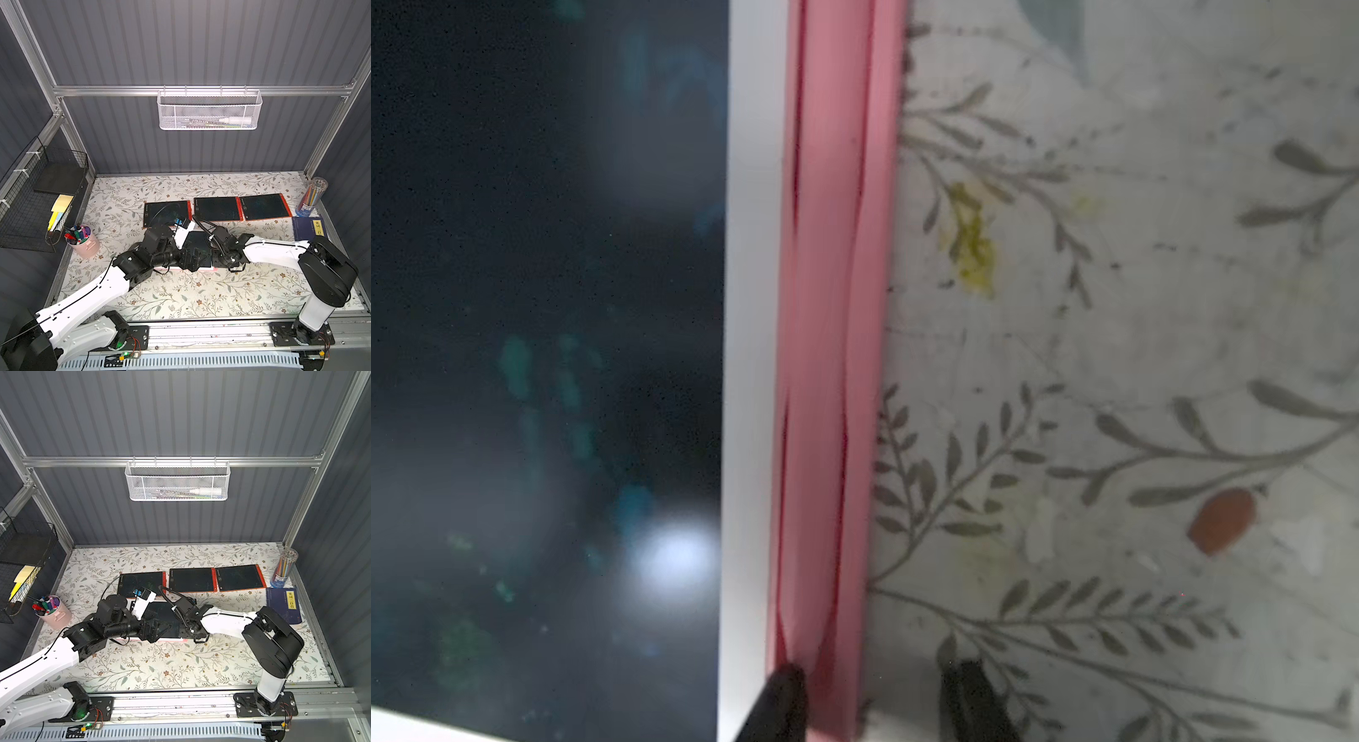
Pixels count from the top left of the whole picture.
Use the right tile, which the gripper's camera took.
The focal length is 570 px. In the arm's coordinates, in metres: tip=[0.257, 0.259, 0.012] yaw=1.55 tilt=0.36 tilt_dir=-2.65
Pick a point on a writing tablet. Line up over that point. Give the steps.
Writing tablet: at (408, 223)
Going straight down, the gripper lands at: (891, 682)
Error right in the image ~ -0.080 m
Error up in the image ~ 0.071 m
Image right, in the arm's axes = (cos(yaw), sin(yaw)) = (cos(1.55), sin(1.55)) = (0.021, 1.000)
Image up, in the arm's axes = (-sin(yaw), cos(yaw)) = (-1.000, 0.021)
Move = error right * image right + error up * image up = -0.080 * (0.021, 1.000) + 0.071 * (-1.000, 0.021) = (-0.073, -0.079) m
Target = tip + move = (0.257, 0.259) + (-0.073, -0.079) = (0.184, 0.180) m
Length of the move = sqrt((-0.073)**2 + (-0.079)**2) = 0.108 m
Lined up before the move (within 0.02 m)? 0.108 >= 0.02, so no
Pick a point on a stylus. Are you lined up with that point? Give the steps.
Stylus: at (827, 313)
Going straight down, the gripper lands at: (891, 682)
Error right in the image ~ -0.009 m
Error up in the image ~ 0.060 m
Image right, in the arm's axes = (cos(yaw), sin(yaw)) = (cos(1.55), sin(1.55)) = (0.021, 1.000)
Image up, in the arm's axes = (-sin(yaw), cos(yaw)) = (-1.000, 0.021)
Move = error right * image right + error up * image up = -0.009 * (0.021, 1.000) + 0.060 * (-1.000, 0.021) = (-0.060, -0.008) m
Target = tip + move = (0.257, 0.259) + (-0.060, -0.008) = (0.197, 0.251) m
Length of the move = sqrt((-0.060)**2 + (-0.008)**2) = 0.061 m
Lined up (within 0.02 m)? 0.061 >= 0.02, so no
